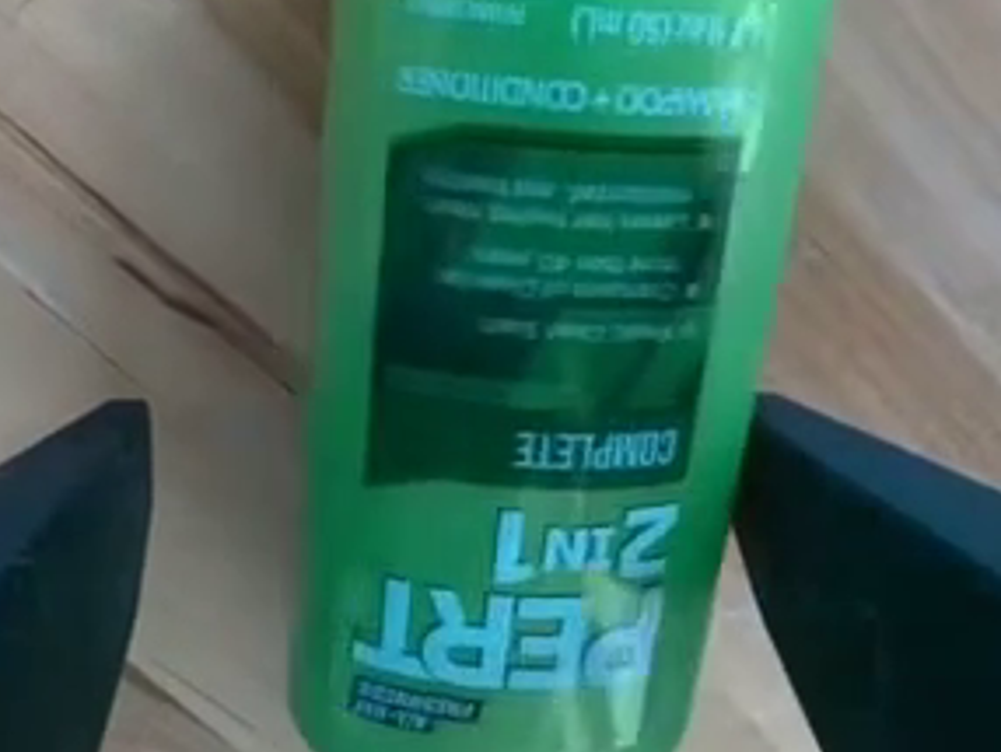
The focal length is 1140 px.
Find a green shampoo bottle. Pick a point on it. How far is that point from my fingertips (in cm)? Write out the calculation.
Where the fingertips would meet: pixel (463, 434), depth ≈ 10.9 cm
Green shampoo bottle: pixel (558, 316), depth ≈ 8.5 cm
Forward = object depth - fingertip depth = 8.5 - 10.9 = -2.4 cm
Right of the fingertips ≈ 0.5 cm
Down from the fingertips ≈ -1.3 cm
Total distance = sqrt(forward^2 + right^2 + down^2) = sqrt((-2.4)^2 + 0.5^2 + (-1.3)^2) = 2.8 cm
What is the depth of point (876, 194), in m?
0.110
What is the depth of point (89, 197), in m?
0.109
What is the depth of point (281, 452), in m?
0.118
